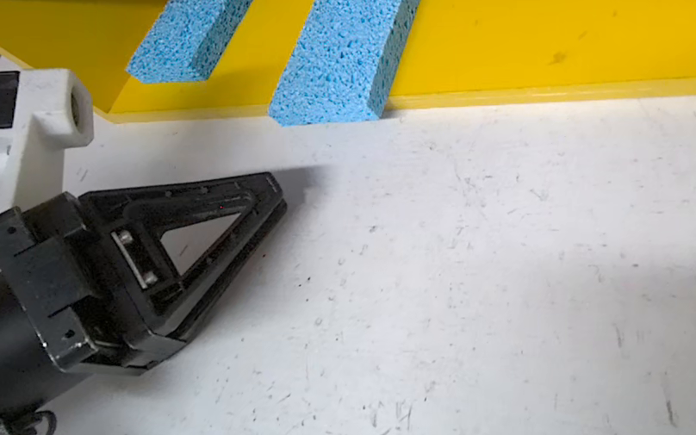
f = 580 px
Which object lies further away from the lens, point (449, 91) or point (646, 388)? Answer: point (449, 91)
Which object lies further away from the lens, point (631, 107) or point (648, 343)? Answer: point (631, 107)
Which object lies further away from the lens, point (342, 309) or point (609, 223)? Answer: point (342, 309)
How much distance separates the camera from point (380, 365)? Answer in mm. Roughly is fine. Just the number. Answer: 272
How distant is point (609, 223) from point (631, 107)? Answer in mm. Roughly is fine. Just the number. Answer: 56
